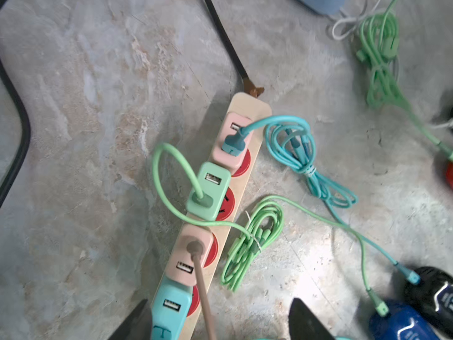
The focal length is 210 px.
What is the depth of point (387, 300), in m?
0.24
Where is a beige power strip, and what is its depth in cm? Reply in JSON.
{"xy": [246, 106], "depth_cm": 22.3}
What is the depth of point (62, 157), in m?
0.22
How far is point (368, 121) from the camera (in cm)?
26.2
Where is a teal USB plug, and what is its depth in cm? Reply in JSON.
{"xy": [212, 176], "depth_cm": 16.4}
